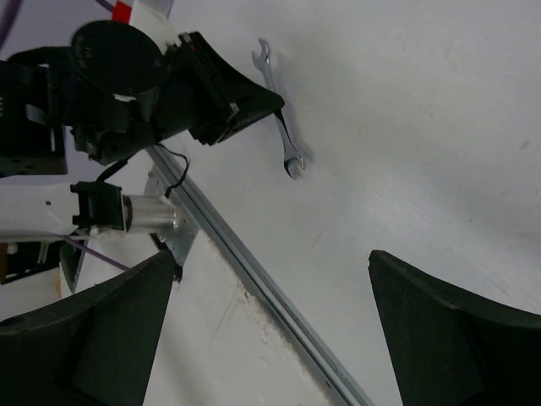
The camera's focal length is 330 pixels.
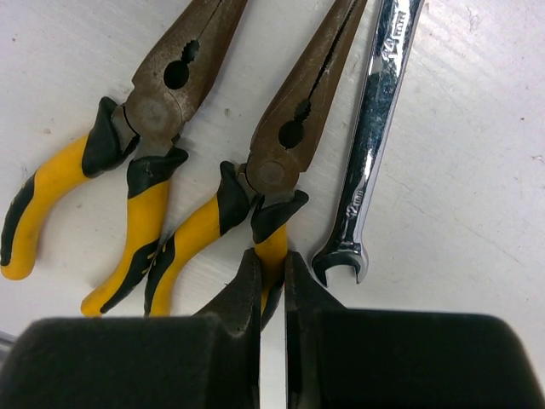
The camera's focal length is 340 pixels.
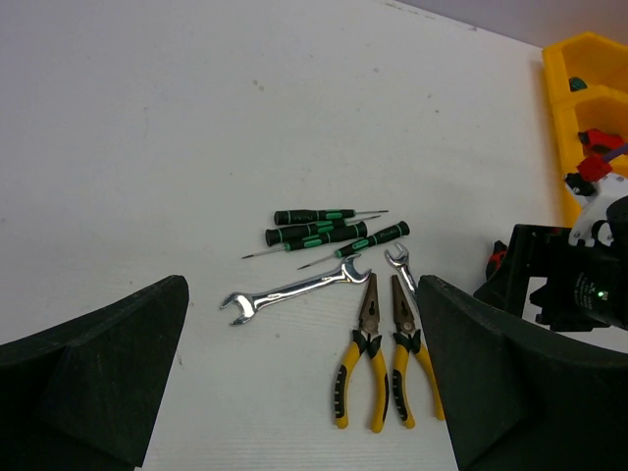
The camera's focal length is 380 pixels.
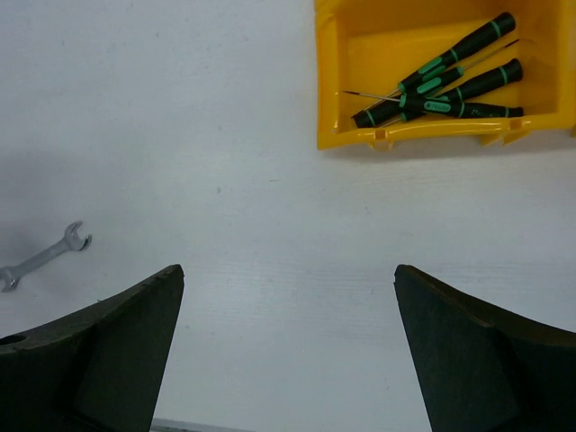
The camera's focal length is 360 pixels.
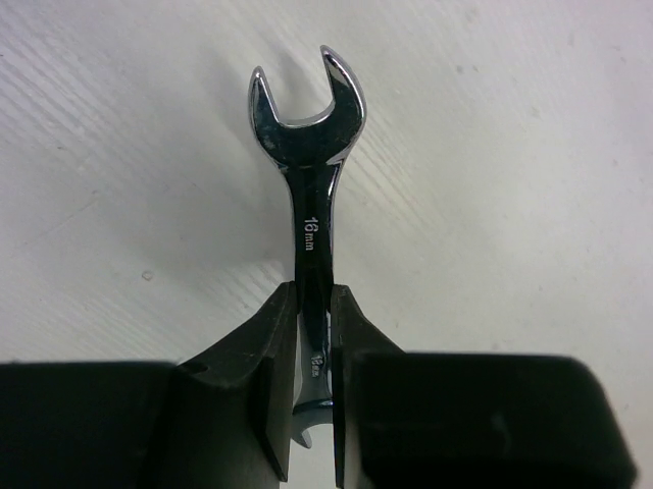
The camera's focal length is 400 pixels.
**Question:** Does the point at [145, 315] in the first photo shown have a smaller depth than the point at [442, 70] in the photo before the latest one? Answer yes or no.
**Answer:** yes

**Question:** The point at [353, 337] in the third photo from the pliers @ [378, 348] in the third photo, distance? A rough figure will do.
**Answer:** about 3 cm

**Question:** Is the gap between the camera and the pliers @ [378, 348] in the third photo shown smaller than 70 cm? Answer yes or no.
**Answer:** yes

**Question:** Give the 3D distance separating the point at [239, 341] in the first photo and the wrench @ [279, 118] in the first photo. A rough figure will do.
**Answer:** about 30 cm

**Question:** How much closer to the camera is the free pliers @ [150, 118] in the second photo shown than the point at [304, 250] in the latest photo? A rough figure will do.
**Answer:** 2 cm

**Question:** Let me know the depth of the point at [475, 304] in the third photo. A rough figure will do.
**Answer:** about 11 cm

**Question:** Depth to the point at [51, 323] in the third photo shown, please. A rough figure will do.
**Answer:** about 34 cm

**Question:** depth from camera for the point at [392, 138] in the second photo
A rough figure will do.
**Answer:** about 12 cm

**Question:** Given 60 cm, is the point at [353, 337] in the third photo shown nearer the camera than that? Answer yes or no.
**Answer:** yes

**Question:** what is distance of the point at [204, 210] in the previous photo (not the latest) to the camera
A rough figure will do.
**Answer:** about 38 cm

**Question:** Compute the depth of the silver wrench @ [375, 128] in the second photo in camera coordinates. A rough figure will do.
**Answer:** about 12 cm

